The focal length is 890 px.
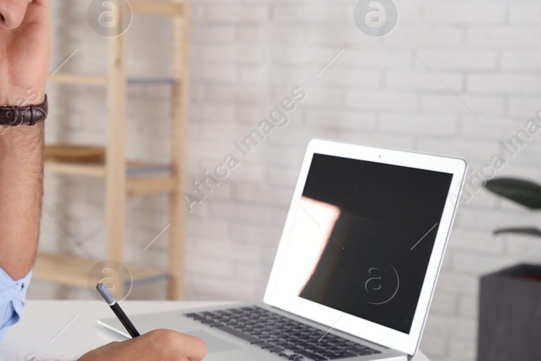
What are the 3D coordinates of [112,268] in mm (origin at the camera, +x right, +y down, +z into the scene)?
(-560, 309, 3161)

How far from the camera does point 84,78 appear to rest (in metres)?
3.02

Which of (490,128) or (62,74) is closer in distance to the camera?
(490,128)

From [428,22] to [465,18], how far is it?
0.12 meters

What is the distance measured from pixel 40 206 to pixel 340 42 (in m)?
1.78

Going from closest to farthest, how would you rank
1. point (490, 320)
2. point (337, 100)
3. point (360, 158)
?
1. point (360, 158)
2. point (490, 320)
3. point (337, 100)

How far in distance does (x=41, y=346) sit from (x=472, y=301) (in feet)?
5.84

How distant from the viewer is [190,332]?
4.39ft

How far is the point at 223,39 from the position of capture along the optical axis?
3255 millimetres

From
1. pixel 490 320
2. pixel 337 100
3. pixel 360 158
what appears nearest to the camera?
pixel 360 158

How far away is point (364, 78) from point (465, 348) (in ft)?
3.02

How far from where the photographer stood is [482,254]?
9.14ft

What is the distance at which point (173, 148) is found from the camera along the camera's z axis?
10.8ft

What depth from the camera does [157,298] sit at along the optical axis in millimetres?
3411

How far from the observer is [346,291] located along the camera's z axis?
1.33 meters

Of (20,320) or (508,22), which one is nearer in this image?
(20,320)

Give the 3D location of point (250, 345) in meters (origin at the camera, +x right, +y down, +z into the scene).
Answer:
(-0.03, 0.23, 1.27)

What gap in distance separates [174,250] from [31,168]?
193 centimetres

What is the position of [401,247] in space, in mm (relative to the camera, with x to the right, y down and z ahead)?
(183, 93, 1262)

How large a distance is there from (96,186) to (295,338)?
2.44 metres

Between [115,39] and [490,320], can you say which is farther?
[115,39]

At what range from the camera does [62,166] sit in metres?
3.14

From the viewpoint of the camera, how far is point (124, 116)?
3.07 metres
